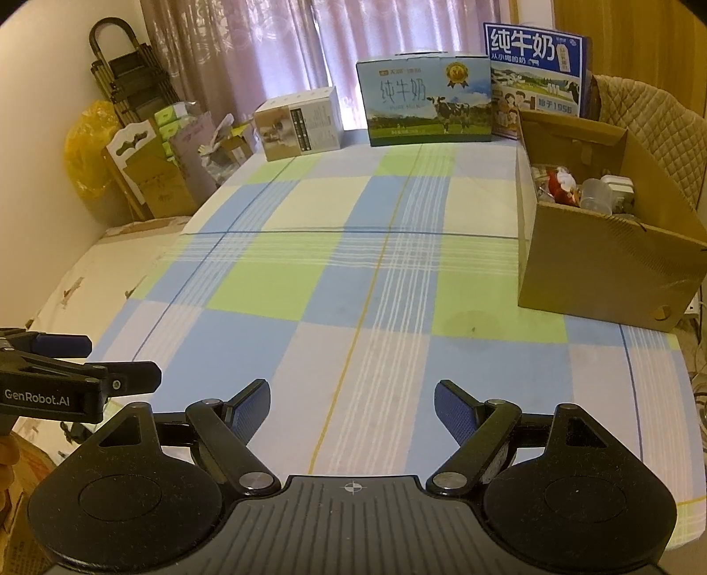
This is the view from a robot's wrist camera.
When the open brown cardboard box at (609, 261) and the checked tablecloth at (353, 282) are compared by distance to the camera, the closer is the open brown cardboard box.
